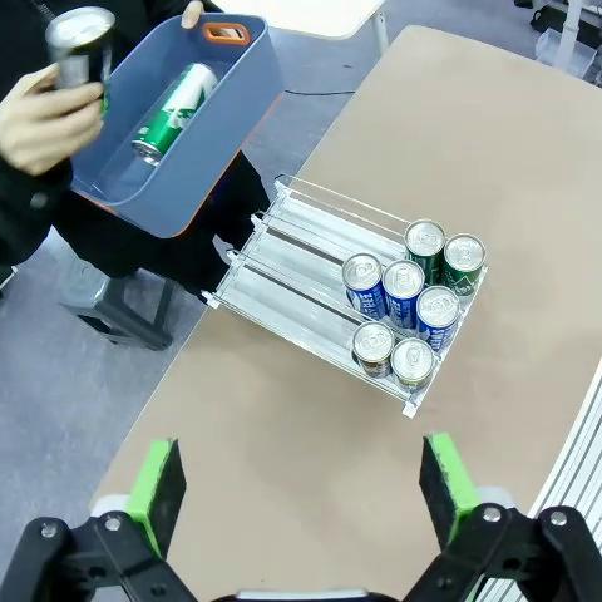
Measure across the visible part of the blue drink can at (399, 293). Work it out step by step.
Physical span ≈ 3.9 cm
Endpoints: (386, 291), (418, 296)
Span in pixels = √((418 - 386)² + (296 - 291)²) = 32 px
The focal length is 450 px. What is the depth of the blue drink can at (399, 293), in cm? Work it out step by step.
Depth = focal length × physical span / span in pixels = 450 × 3.9 / 32 = 54.8 cm
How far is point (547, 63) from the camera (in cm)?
169.9
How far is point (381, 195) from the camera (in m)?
0.737
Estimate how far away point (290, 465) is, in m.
0.631
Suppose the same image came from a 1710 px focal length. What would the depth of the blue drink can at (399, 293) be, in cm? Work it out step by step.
Depth = focal length × physical span / span in pixels = 1710 × 3.9 / 32 = 208.4 cm
